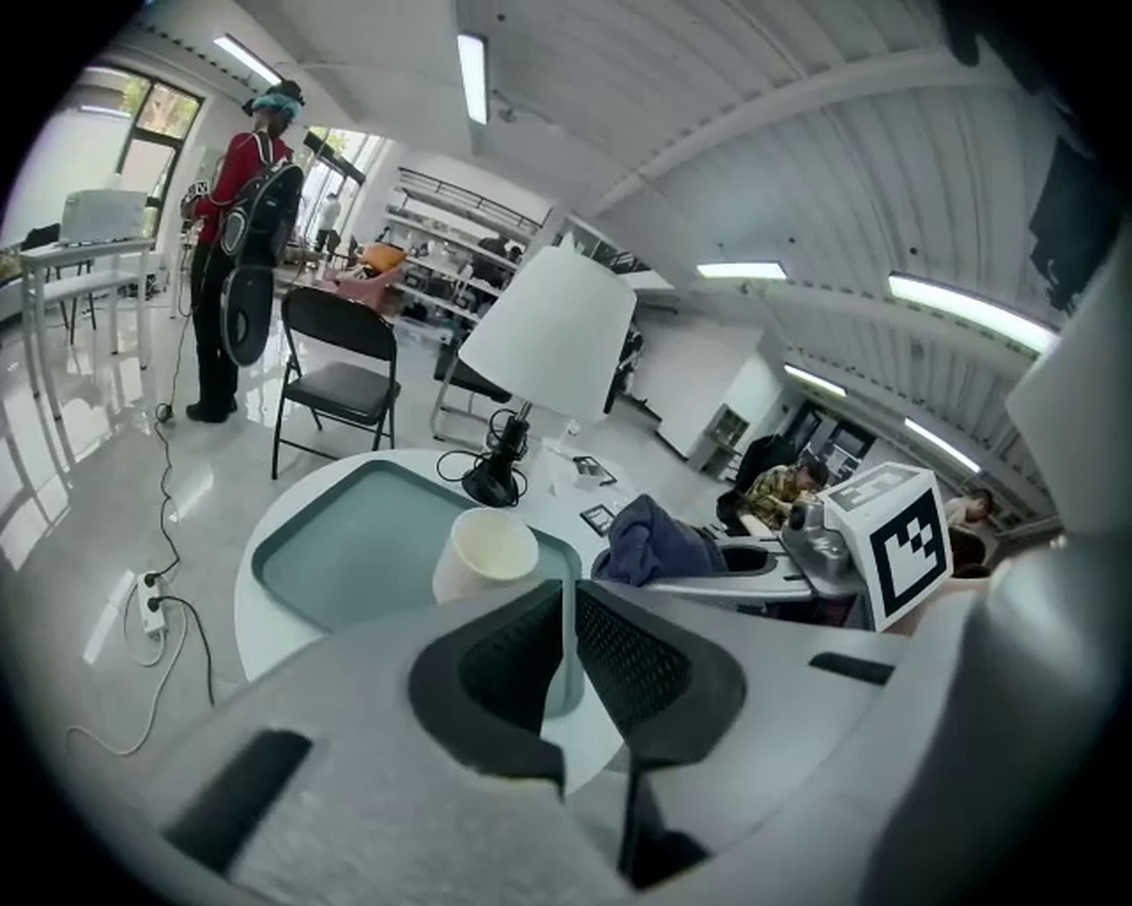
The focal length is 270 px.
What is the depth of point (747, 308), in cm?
331.6
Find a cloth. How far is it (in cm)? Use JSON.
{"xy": [650, 545], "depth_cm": 16.7}
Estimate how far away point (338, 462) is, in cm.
30.4
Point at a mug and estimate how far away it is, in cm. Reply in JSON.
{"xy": [489, 552], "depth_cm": 23.4}
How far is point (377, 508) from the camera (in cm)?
29.0
